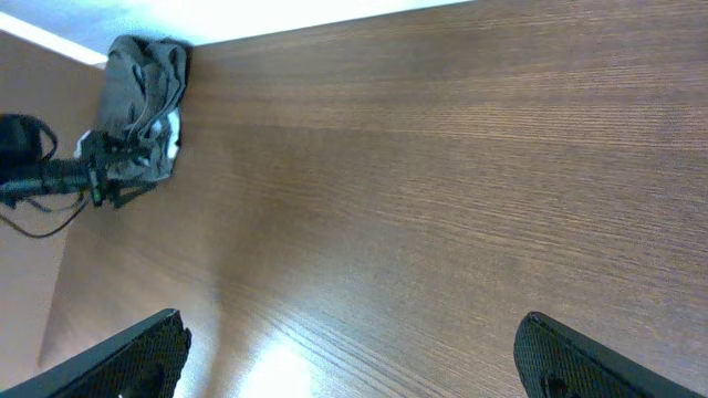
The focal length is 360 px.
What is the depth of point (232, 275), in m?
0.53
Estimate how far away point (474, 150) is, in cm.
35.4
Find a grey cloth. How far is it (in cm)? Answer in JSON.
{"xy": [146, 66], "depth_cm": 63.2}
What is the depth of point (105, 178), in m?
0.59
